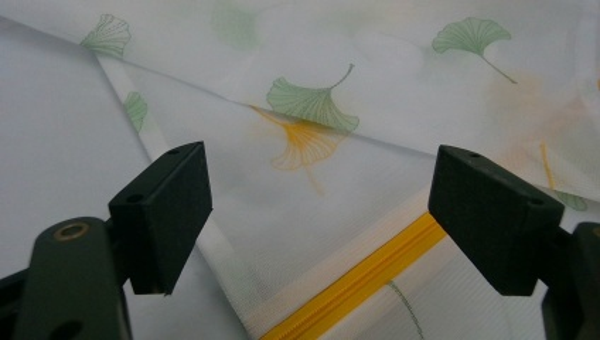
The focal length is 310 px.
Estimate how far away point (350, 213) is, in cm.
14.1
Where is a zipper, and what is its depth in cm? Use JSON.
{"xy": [361, 282], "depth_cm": 12.4}
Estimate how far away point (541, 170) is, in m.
0.15
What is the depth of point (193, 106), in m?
0.17
